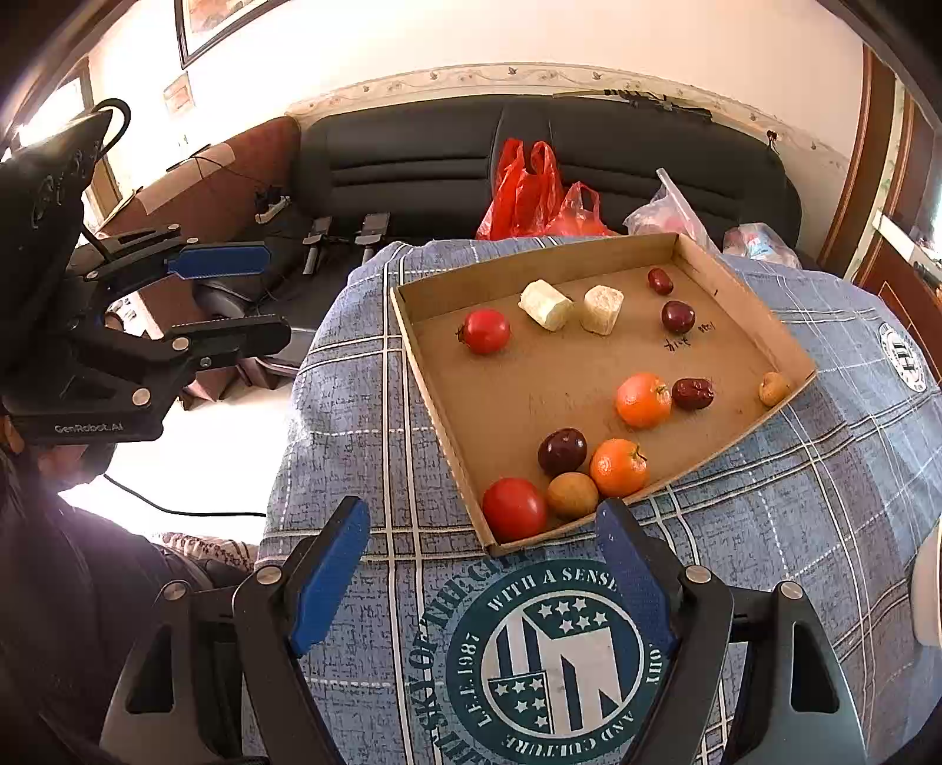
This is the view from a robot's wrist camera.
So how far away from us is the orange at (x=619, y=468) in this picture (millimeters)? I'd estimate 178 mm.
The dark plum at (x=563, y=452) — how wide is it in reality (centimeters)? I'd estimate 2.9 cm.
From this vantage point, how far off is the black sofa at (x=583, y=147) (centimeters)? 84.2 cm, roughly.
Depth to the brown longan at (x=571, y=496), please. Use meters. The depth is 0.178 m.
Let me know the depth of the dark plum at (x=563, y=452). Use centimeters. That's 19.2 cm.
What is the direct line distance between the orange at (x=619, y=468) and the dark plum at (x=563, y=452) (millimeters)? Roughly 32 mm in a straight line.
